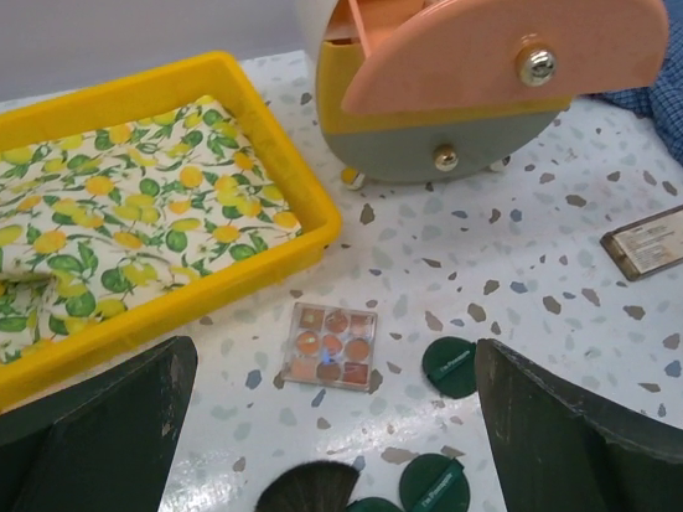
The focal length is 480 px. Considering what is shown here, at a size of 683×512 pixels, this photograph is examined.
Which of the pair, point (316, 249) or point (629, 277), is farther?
point (629, 277)

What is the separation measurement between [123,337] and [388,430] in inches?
8.33

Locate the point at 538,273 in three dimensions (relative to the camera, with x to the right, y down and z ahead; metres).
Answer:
(0.184, 0.016, 0.443)

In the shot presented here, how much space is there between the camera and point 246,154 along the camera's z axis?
1.575 feet

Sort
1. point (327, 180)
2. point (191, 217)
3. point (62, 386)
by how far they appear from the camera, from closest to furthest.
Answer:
point (62, 386) → point (191, 217) → point (327, 180)

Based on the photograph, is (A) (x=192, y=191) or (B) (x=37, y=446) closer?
(B) (x=37, y=446)

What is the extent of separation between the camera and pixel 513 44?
0.269 meters

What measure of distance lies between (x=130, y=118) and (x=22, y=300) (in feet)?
0.661

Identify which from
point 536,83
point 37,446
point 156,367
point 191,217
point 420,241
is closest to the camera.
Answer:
point 37,446

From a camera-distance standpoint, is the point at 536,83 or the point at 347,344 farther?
the point at 347,344

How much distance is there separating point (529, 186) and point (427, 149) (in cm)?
14.0

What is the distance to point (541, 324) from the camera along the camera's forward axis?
416 millimetres

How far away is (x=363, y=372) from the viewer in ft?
1.247

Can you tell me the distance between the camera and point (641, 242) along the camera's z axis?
0.451 metres

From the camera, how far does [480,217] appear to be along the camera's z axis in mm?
474

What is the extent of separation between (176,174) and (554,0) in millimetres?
338

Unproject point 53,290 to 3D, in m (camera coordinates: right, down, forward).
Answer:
(-0.205, 0.025, 0.350)

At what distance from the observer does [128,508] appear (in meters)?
0.105

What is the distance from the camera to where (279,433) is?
1.187 feet

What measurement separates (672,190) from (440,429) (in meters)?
0.372

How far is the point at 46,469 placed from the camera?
0.078 meters

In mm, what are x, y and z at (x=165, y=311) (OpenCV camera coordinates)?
(-126, 40, 350)

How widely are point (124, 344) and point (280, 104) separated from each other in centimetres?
30.6
